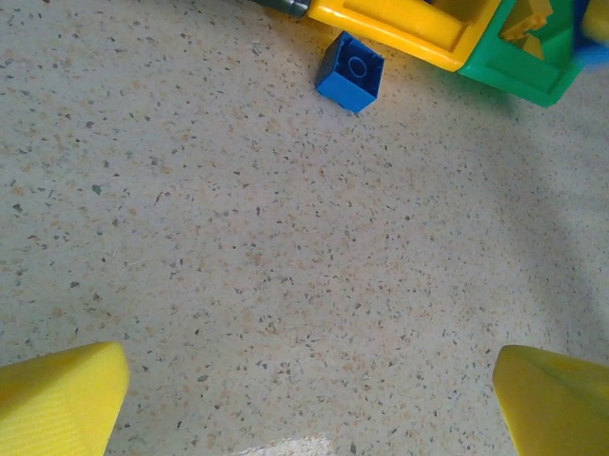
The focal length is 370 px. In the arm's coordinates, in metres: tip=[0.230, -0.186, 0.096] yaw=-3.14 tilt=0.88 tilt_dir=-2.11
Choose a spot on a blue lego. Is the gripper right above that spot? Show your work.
Blue lego: at (349, 73)
Going straight down, the gripper lands at: (209, 344)
Gap right in the picture ≈ 0.063 m
Gap up in the picture ≈ 0.148 m
Picture right, in the arm's axes = (cos(yaw), sin(yaw)) = (cos(-3.14), sin(-3.14)) = (-1.000, -0.002)
Picture up, in the arm's axes = (-sin(yaw), cos(yaw)) = (0.002, -1.000)
Move = gap right · picture right + gap up · picture up = 0.063 · (-1.000, -0.002) + 0.148 · (0.002, -1.000) = (-0.063, -0.148) m
Target = tip + move = (0.230, -0.186) + (-0.063, -0.148) = (0.167, -0.334) m
Distance to move = √((-0.063)² + (-0.148)²) = 0.161 m
Lined up (within 0.02 m)? 0.161 ≥ 0.02, so no
